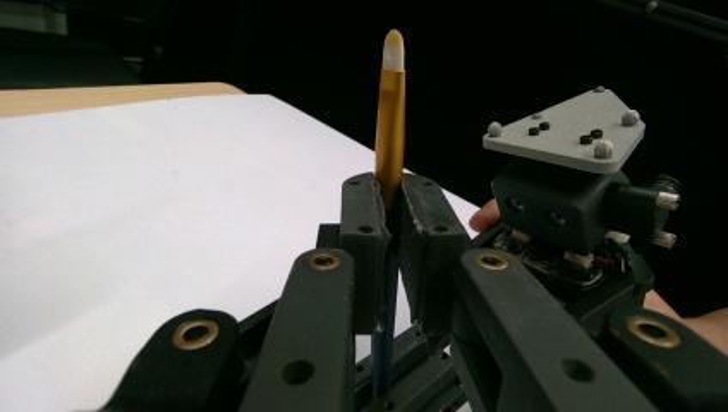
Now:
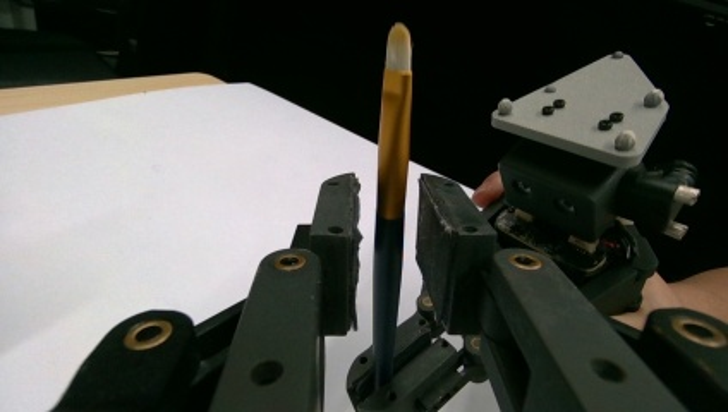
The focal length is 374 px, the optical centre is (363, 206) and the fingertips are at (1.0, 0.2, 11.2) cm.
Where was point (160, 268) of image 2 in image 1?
[174, 271]
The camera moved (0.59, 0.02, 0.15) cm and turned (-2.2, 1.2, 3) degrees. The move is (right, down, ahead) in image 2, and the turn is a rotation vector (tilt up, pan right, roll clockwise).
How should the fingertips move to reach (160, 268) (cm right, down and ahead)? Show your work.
In image 1: (174, 271)
Lens distortion: small
Corrected for the turn = (174, 271) rotated by (2.2, -1.2, -3) degrees = (169, 267)
Parallax in x = 169 − 160 = 9 px, too small to triangulate
Estimated depth ≈ 25.8 cm
Right of the camera ≈ -14.1 cm
Down from the camera ≈ 4.4 cm
From the fingertips = (right, down, depth) − fingertips = (-14.1, 4.4, 25.8) − (1.0, 0.2, 11.2) = (-15.1, 4.2, 14.6) cm
Is that point where the fingertips would close? no
